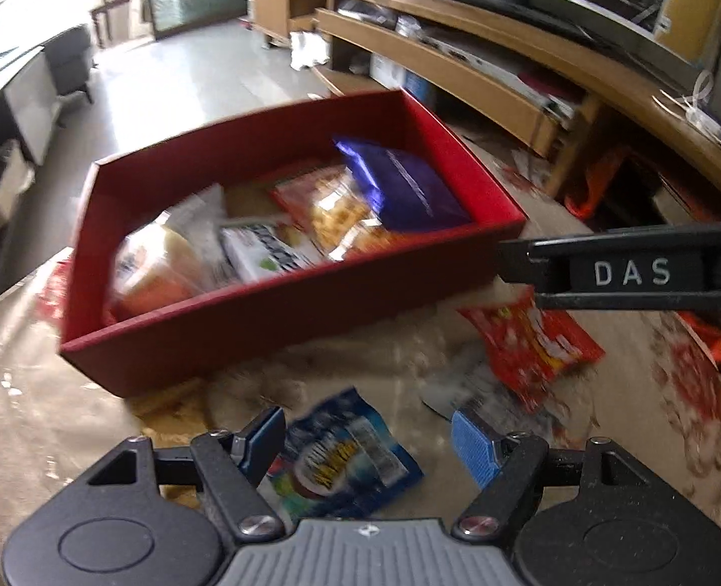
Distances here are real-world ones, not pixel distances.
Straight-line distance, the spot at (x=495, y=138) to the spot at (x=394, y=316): 58.4 cm.
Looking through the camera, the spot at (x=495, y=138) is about 66.3 cm away.
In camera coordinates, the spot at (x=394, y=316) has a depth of 24.2 cm.
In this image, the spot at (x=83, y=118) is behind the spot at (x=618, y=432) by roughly 84.2 cm.
